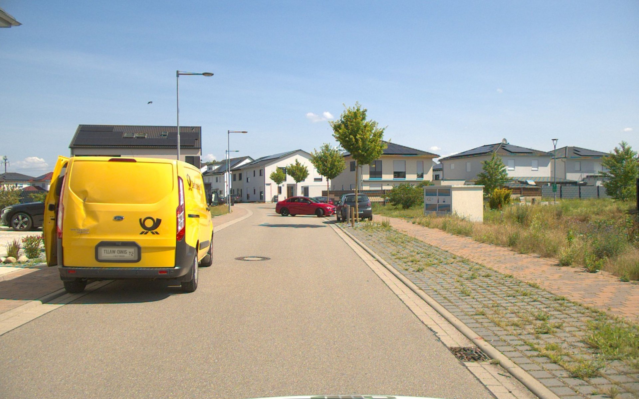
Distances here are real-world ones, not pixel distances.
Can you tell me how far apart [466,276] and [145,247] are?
561cm

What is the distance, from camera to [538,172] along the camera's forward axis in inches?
2782

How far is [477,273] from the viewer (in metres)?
9.86

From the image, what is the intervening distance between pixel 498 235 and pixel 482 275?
598cm

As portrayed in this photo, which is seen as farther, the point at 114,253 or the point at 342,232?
the point at 342,232

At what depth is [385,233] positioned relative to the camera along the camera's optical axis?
66.7ft

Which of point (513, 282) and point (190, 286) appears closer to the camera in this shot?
point (190, 286)

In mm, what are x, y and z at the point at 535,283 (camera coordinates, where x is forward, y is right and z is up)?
(8674, 3411, -1338)

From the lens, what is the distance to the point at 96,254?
24.5 feet

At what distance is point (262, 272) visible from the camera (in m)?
10.6

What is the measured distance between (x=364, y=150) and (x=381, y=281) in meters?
15.5

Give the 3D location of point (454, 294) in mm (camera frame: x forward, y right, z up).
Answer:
(8349, 2022, -1449)

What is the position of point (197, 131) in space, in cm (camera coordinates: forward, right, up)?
(6458, -1529, 741)

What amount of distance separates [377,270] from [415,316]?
4.26m

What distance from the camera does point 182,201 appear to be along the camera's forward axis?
7.75 m

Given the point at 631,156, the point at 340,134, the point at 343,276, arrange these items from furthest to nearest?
the point at 631,156 > the point at 340,134 > the point at 343,276

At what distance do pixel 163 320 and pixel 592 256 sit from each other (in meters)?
8.08

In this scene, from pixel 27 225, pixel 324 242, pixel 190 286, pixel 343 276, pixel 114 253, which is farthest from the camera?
pixel 27 225

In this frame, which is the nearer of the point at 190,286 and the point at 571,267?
the point at 190,286

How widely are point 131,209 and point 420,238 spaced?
448 inches

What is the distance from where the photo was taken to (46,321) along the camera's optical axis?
6.47 meters

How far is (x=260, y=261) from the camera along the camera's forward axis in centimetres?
1227

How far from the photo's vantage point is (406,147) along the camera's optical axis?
69155 mm
